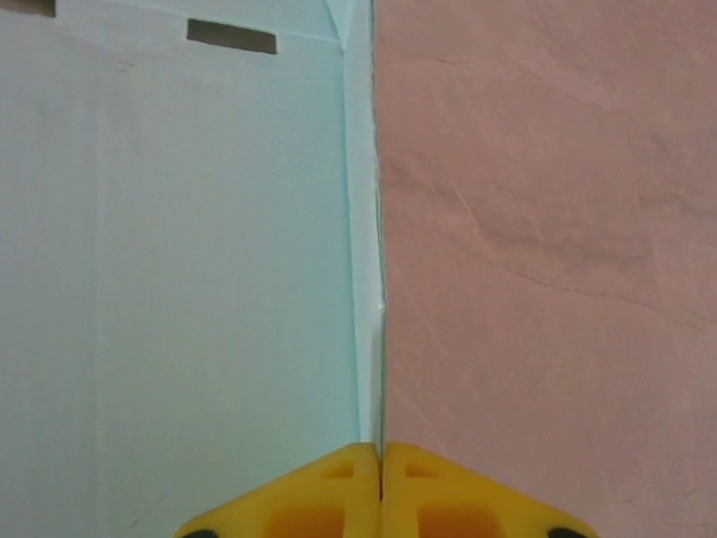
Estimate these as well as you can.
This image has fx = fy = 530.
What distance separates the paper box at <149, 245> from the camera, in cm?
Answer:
approximately 11.4 cm
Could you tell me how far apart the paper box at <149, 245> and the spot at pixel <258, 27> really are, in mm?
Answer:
approximately 63 mm
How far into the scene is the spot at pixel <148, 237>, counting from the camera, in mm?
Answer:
approximately 114 mm
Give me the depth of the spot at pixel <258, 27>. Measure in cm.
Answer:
approximately 13.5 cm
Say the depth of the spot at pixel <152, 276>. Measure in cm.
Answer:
approximately 11.3 cm
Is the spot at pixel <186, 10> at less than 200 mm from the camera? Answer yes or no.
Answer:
yes
